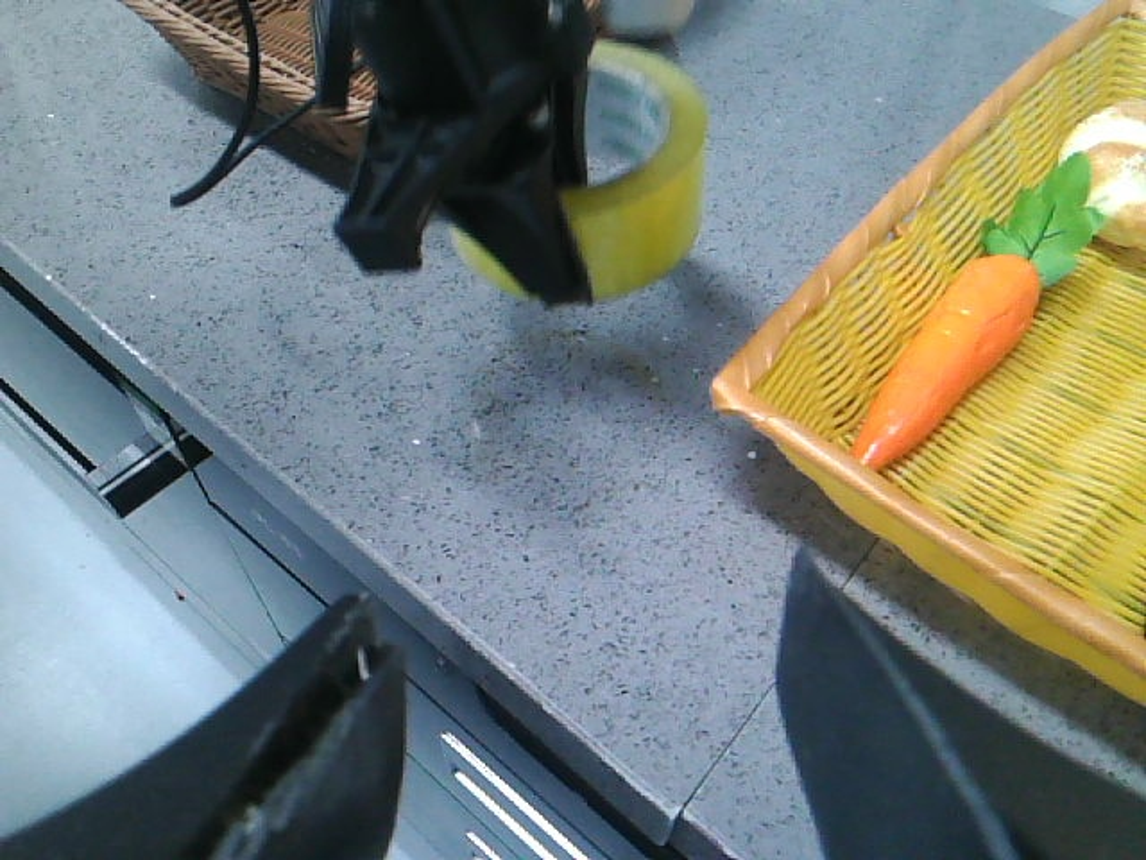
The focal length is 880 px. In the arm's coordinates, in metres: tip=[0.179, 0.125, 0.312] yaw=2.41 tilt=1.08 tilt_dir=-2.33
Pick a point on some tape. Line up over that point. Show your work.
Tape: at (634, 223)
Going straight down, the gripper lands: below the picture
Error right in the picture ≈ 0.025 m
Error up in the picture ≈ 0.216 m
Picture right, in the arm's axes = (cos(yaw), sin(yaw)) = (cos(2.41), sin(2.41)) = (-0.744, 0.668)
Picture up, in the arm's axes = (-sin(yaw), cos(yaw)) = (-0.668, -0.744)
Move = error right × picture right + error up × picture up = 0.025 × (-0.744, 0.668) + 0.216 × (-0.668, -0.744) = (-0.163, -0.144) m
New position = tip + move = (0.179, 0.125) + (-0.163, -0.144) = (0.016, -0.019) m
Length of the move = √((-0.163)² + (-0.144)²) = 0.217 m
Lined up before moving (within 0.02 m)? 0.217 ≥ 0.02, so no
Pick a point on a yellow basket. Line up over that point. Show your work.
Yellow basket: at (1016, 506)
Going straight down, the gripper lands: below the picture
Error right in the picture ≈ 0.183 m
Error up in the picture ≈ 0.156 m
Picture right, in the arm's axes = (cos(yaw), sin(yaw)) = (cos(2.41), sin(2.41)) = (-0.744, 0.668)
Picture up, in the arm's axes = (-sin(yaw), cos(yaw)) = (-0.668, -0.744)
Move = error right × picture right + error up × picture up = 0.183 × (-0.744, 0.668) + 0.156 × (-0.668, -0.744) = (-0.240, 0.006) m
New position = tip + move = (0.179, 0.125) + (-0.240, 0.006) = (-0.061, 0.131) m
Length of the move = √((-0.240)² + 0.006²) = 0.240 m
Lined up before moving (within 0.02 m)? 0.240 ≥ 0.02, so no
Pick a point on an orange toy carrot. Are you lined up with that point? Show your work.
Orange toy carrot: at (985, 312)
Going straight down, the gripper lands: below the picture
Error right in the picture ≈ 0.180 m
Error up in the picture ≈ 0.230 m
Picture right, in the arm's axes = (cos(yaw), sin(yaw)) = (cos(2.41), sin(2.41)) = (-0.744, 0.668)
Picture up, in the arm's axes = (-sin(yaw), cos(yaw)) = (-0.668, -0.744)
Move = error right × picture right + error up × picture up = 0.180 × (-0.744, 0.668) + 0.230 × (-0.668, -0.744) = (-0.288, -0.051) m
New position = tip + move = (0.179, 0.125) + (-0.288, -0.051) = (-0.109, 0.074) m
Length of the move = √((-0.288)² + (-0.051)²) = 0.292 m
Lined up (within 0.02 m)? 0.292 ≥ 0.02, so no
